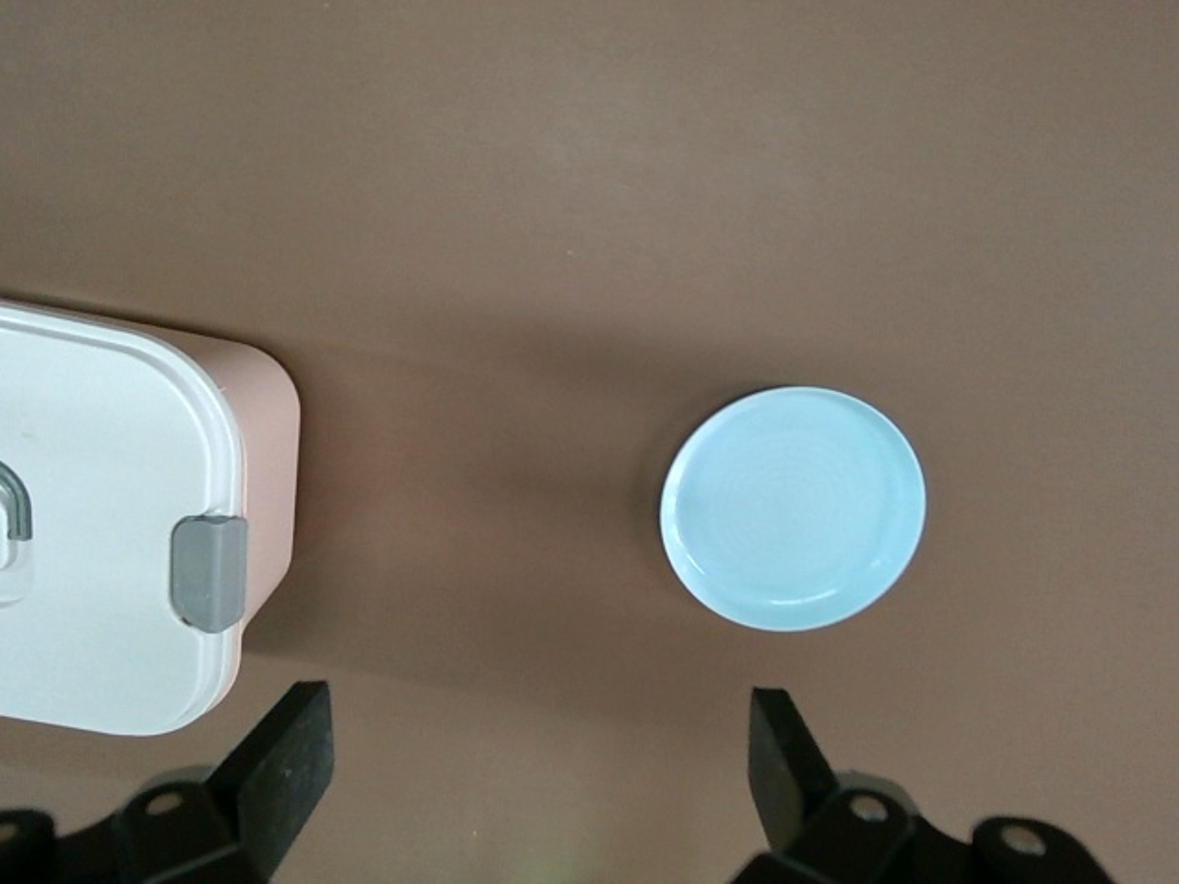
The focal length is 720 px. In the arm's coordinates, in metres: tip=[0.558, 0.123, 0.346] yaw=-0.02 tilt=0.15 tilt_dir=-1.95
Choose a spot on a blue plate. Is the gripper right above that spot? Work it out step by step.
Blue plate: pixel (794, 507)
Going straight down, the gripper lands at: (599, 401)
Gap right in the image ≈ 0.142 m
Gap up in the image ≈ -0.080 m
Image right, in the arm's axes = (cos(yaw), sin(yaw)) = (cos(-0.02), sin(-0.02)) = (1.000, -0.020)
Image up, in the arm's axes = (-sin(yaw), cos(yaw)) = (0.020, 1.000)
Move = gap right * image right + gap up * image up = 0.142 * (1.000, -0.020) + (-0.080) * (0.020, 1.000) = (0.140, -0.083) m
New position = tip + move = (0.558, 0.123) + (0.140, -0.083) = (0.698, 0.040) m
Distance to move = sqrt(0.140^2 + (-0.083)^2) = 0.163 m
Lined up (within 0.02 m)? 0.163 >= 0.02, so no
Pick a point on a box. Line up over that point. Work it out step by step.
Box: pixel (131, 536)
Going straight down, the gripper lands at: (599, 401)
Gap right in the image ≈ -0.242 m
Gap up in the image ≈ -0.040 m
Image right, in the arm's axes = (cos(yaw), sin(yaw)) = (cos(-0.02), sin(-0.02)) = (1.000, -0.020)
Image up, in the arm's axes = (-sin(yaw), cos(yaw)) = (0.020, 1.000)
Move = gap right * image right + gap up * image up = -0.242 * (1.000, -0.020) + (-0.040) * (0.020, 1.000) = (-0.243, -0.035) m
New position = tip + move = (0.558, 0.123) + (-0.243, -0.035) = (0.315, 0.088) m
Distance to move = sqrt((-0.243)^2 + (-0.035)^2) = 0.246 m
Lined up before moving (within 0.02 m)? 0.246 >= 0.02, so no
